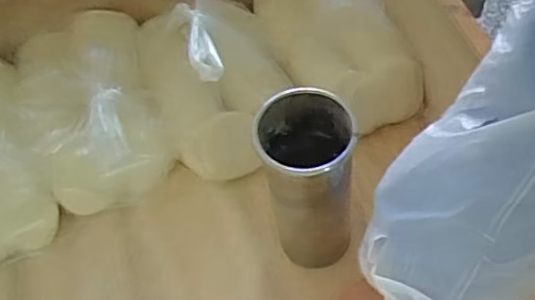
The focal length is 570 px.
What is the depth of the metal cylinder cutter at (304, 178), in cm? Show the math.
Opposite edges: (289, 88), (336, 262)
Actual span across the line of sight ≈ 13.5 cm
Span in pixels = √((336 - 289)² + (262 - 88)²) = 180 px
Distance = focal length · actual span / span in pixels = 570 · 13.5 / 180 = 42.8 cm
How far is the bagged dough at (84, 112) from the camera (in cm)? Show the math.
Opposite edges: (78, 13), (130, 202)
Actual span across the line of sight ≈ 18.0 cm
Span in pixels = √((130 - 78)² + (202 - 13)²) = 196 px
Distance = focal length · actual span / span in pixels = 570 · 18.0 / 196 = 52.3 cm
